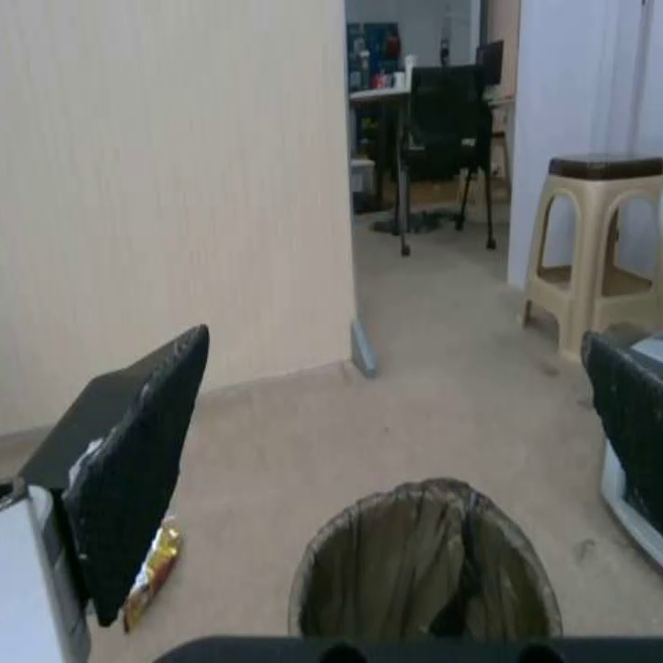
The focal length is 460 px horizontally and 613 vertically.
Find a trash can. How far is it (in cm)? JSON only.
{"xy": [424, 560], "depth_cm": 55.7}
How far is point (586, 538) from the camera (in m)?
0.852
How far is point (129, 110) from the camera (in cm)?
118.0
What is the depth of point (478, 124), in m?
2.473
